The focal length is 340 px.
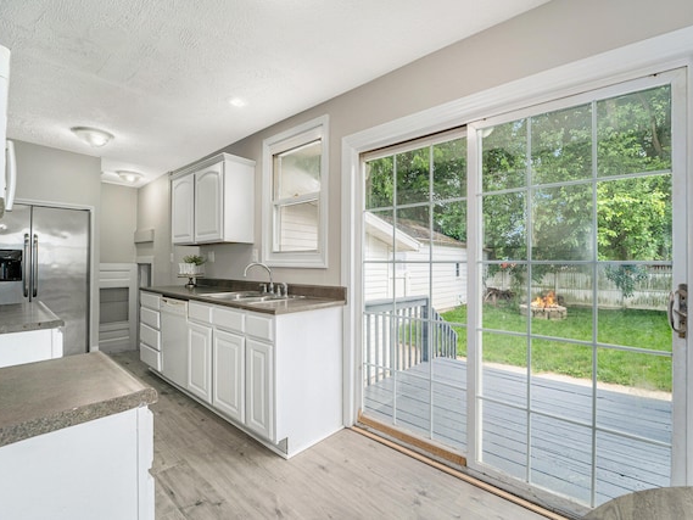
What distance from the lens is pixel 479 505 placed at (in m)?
1.65

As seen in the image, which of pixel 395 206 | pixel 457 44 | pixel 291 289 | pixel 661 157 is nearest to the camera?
pixel 661 157

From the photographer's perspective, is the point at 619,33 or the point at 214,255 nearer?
the point at 619,33

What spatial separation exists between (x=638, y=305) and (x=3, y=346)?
9.04 feet

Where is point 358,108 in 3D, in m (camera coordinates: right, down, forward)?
(0.09, -1.08, 2.45)

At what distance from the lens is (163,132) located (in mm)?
3290

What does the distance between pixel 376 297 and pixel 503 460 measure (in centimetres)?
119

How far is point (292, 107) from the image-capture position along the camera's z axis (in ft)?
9.07

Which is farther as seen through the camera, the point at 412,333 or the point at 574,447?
the point at 412,333

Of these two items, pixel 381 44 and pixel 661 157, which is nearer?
pixel 661 157

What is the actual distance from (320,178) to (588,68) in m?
1.79

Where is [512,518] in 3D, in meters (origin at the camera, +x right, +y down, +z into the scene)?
(0.77, 1.20, 1.57)

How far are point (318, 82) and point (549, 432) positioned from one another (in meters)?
2.50

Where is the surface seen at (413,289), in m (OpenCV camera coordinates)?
(0.45, 0.19, 2.26)

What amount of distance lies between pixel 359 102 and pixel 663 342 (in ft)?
7.14

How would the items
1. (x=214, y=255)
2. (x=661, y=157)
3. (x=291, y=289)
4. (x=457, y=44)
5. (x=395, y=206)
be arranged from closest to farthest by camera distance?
(x=661, y=157)
(x=457, y=44)
(x=395, y=206)
(x=291, y=289)
(x=214, y=255)

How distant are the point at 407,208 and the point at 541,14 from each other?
1200 mm

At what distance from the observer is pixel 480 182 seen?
1.91 meters

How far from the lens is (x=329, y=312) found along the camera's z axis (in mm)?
2419

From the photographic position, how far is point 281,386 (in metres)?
2.09

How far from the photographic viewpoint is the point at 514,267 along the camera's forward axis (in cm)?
179

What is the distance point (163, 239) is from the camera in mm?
4736

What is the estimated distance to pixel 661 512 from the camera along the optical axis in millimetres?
660
